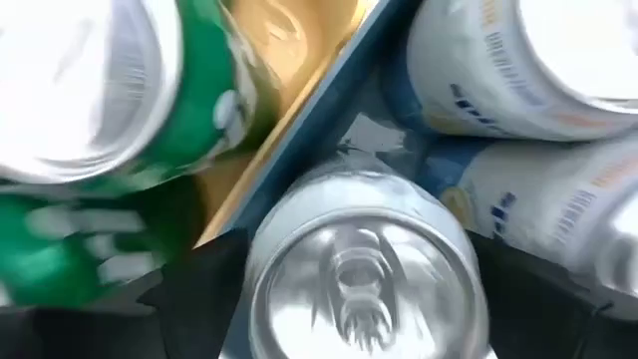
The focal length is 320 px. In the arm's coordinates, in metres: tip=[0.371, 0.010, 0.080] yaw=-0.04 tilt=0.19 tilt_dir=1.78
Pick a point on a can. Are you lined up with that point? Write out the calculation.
Can: at (362, 267)
Going straight down, the gripper lands at: (350, 237)
Offset right in the picture ≈ 0.001 m
Offset up in the picture ≈ 0.005 m (measured in the arm's xy plane; from this camera angle, the point appears below the landing spot)
Picture right, in the arm's axes = (cos(yaw), sin(yaw)) = (cos(-0.04), sin(-0.04)) = (0.999, -0.040)
Picture up, in the arm's axes = (-sin(yaw), cos(yaw)) = (0.040, 0.999)
Move = offset right · picture right + offset up · picture up = 0.001 · (0.999, -0.040) + 0.005 · (0.040, 0.999) = (0.001, 0.005) m
New position = tip + move = (0.371, 0.010) + (0.001, 0.005) = (0.372, 0.015) m
Length of the move = √(0.001² + 0.005²) = 0.005 m
Lined up (within 0.02 m)? 0.005 < 0.02, so yes
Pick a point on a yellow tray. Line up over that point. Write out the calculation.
Yellow tray: at (300, 30)
Going straight down, the gripper lands at: (350, 237)
Offset right in the picture ≈ -0.024 m
Offset up in the picture ≈ 0.086 m
Picture right, in the arm's axes = (cos(yaw), sin(yaw)) = (cos(-0.04), sin(-0.04)) = (0.999, -0.040)
Picture up, in the arm's axes = (-sin(yaw), cos(yaw)) = (0.040, 0.999)
Move = offset right · picture right + offset up · picture up = -0.024 · (0.999, -0.040) + 0.086 · (0.040, 0.999) = (-0.021, 0.087) m
New position = tip + move = (0.371, 0.010) + (-0.021, 0.087) = (0.350, 0.097) m
Length of the move = √((-0.021)² + 0.087²) = 0.089 m
Lined up already (within 0.02 m)? 0.089 ≥ 0.02, so no
